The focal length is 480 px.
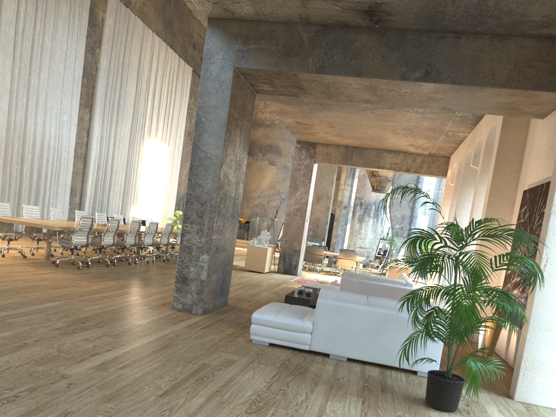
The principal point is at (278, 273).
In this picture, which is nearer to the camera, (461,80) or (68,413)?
(68,413)

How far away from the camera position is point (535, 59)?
5.41 metres

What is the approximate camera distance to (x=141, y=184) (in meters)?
21.1

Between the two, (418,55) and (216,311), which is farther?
(216,311)

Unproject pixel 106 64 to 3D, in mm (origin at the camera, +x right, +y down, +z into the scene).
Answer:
(-6220, -7534, 17272)

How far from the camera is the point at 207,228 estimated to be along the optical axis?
20.8 feet

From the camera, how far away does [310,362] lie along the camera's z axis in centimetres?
486

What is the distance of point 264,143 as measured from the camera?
90.3 ft

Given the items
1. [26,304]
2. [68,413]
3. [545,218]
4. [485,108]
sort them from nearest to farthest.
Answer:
1. [68,413]
2. [545,218]
3. [26,304]
4. [485,108]

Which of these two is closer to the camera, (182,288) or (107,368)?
(107,368)

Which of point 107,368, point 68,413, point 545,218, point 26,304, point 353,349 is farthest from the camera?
point 26,304

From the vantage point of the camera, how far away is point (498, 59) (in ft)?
18.0

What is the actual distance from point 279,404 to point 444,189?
10.9 metres

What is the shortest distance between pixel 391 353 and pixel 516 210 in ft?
11.5

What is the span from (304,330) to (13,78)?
1268cm

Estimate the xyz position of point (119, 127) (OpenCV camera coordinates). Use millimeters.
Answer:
(-6219, -5704, 18750)

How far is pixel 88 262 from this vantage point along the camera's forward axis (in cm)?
937

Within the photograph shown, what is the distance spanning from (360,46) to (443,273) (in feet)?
22.3

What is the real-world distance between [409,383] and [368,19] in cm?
413

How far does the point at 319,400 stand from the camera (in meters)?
3.79

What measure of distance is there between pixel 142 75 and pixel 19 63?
6921 millimetres

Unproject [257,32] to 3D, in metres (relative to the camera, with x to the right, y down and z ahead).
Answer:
(-0.26, -3.04, 6.04)

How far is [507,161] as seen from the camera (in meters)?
7.14
